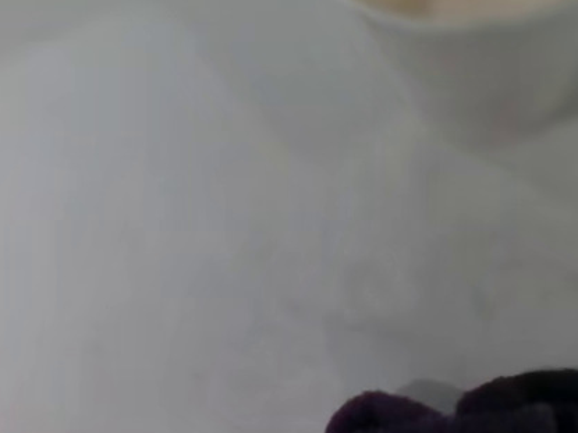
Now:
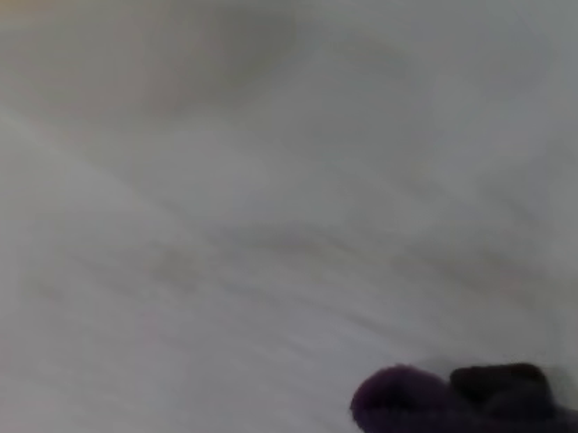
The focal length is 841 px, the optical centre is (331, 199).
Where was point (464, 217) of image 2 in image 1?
out of view
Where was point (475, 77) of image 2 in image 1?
out of view
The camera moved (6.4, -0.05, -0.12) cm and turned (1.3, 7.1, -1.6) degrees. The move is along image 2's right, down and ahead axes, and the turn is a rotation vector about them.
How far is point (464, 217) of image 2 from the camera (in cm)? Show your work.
In image 1: out of view, so can't triangulate
Depth by eye ≈ 22.0 cm
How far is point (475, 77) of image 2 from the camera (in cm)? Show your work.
In image 1: out of view, so can't triangulate
Depth by eye ≈ 22.7 cm
